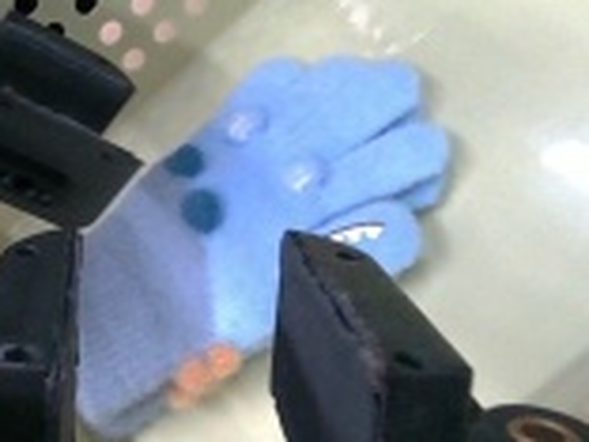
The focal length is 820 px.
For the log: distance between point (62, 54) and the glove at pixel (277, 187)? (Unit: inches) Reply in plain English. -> The Euclidean distance from point (62, 54) to the glove at pixel (277, 187) measures 2.9in.
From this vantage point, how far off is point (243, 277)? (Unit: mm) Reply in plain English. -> The distance from the camera to point (243, 277) is 235mm.
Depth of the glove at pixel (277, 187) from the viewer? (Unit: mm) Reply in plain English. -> Looking through the camera, the glove at pixel (277, 187) is about 247mm away.
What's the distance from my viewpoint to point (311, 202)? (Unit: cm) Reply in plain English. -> Point (311, 202) sits 24.2cm from the camera.
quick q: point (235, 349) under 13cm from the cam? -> No.
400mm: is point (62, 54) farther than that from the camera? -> No.
